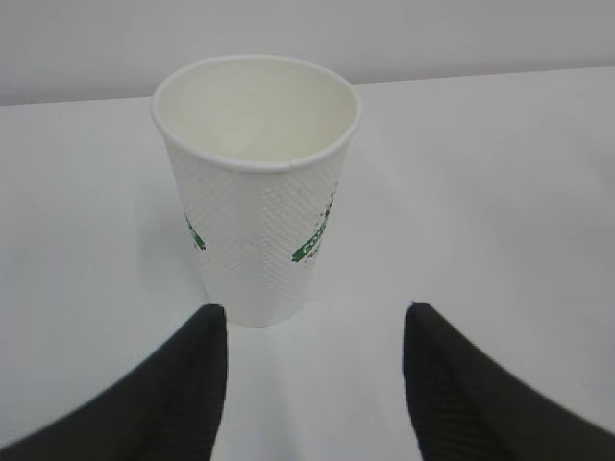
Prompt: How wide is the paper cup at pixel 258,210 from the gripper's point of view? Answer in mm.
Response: It's about 72 mm across.

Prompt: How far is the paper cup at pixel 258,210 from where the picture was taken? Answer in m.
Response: Roughly 0.177 m from the viewpoint.

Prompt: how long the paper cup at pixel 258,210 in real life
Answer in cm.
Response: Best guess, 11.7 cm.

